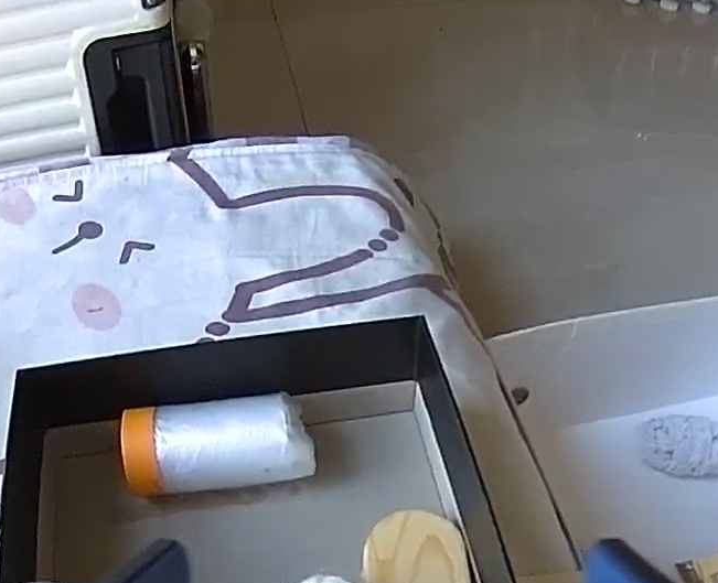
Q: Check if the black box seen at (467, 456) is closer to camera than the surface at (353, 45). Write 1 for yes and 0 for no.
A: 1
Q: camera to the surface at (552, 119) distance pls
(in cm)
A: Roughly 98.6 cm.
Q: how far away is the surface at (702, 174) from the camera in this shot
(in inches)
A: Close to 35.7 in.
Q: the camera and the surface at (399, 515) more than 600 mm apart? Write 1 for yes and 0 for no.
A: 0
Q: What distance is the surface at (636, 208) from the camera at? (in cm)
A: Around 85.4 cm.
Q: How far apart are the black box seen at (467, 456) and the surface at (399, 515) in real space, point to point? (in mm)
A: Somewhere around 44 mm.
